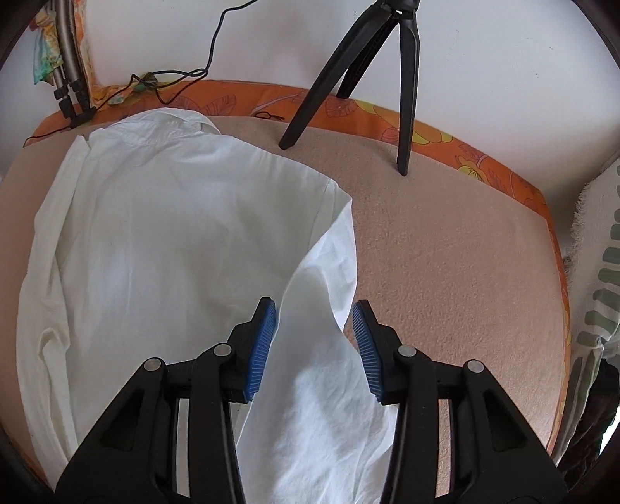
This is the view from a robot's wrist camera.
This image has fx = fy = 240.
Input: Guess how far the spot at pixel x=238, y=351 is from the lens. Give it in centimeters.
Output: 7.8 cm from the camera.
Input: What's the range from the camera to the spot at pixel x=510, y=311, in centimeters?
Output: The spot at pixel x=510, y=311 sits about 18.6 cm away.
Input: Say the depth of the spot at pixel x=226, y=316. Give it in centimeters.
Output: 14.4 cm.
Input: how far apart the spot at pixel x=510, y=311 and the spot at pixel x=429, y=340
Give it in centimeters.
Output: They're about 12.6 cm apart.
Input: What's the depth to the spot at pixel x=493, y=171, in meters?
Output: It's about 0.278 m away.
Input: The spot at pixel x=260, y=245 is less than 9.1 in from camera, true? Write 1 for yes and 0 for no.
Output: 1
